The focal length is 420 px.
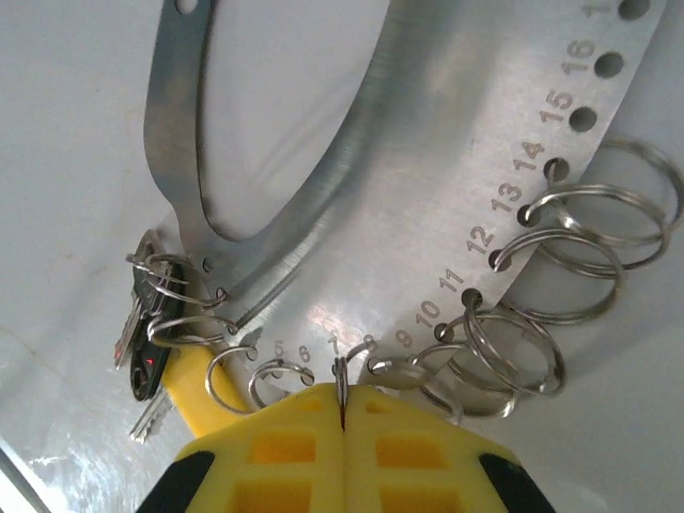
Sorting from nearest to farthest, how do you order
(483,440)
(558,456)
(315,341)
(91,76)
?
(483,440), (558,456), (315,341), (91,76)

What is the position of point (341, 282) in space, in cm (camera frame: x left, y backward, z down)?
(0.0, -10.8, 0.7)

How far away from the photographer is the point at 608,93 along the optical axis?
79 mm

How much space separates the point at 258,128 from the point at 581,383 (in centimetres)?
9.9

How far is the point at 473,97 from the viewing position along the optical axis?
0.09 meters

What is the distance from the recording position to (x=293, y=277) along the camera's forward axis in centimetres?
11.4

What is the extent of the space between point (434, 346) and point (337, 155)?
0.170ft

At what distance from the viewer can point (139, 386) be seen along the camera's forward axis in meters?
0.13

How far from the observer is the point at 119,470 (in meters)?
0.16

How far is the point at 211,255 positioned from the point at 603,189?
100 mm

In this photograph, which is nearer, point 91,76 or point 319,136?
point 319,136

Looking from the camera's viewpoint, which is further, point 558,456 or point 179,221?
point 179,221

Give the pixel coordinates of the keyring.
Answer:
(502, 254)

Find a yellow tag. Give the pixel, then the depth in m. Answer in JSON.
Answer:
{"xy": [198, 374], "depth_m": 0.126}

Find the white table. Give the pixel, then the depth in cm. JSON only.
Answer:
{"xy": [64, 128], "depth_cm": 14.9}

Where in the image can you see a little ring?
(340, 376)

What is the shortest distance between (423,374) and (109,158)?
0.12 meters

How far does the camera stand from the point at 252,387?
120mm

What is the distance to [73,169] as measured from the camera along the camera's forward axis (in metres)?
0.15

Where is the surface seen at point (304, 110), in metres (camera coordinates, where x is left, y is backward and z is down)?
(0.009, -0.107, -0.037)

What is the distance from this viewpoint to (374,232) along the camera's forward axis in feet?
0.34
